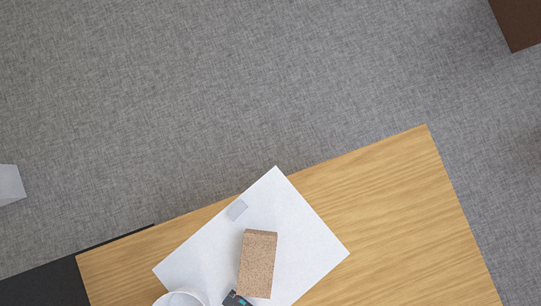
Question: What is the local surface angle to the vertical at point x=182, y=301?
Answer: 90°

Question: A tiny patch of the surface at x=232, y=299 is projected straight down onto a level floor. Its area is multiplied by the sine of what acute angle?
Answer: 90°

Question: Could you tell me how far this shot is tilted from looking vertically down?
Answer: 5°

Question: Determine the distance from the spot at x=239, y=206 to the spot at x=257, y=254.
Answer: 6.0 inches

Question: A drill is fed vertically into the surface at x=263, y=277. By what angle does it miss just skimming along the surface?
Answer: 90°

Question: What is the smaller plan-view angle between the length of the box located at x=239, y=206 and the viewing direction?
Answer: 47°

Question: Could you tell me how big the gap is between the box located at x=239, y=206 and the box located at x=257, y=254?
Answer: 1.7 inches

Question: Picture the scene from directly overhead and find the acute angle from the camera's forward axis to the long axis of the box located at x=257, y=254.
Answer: 9°

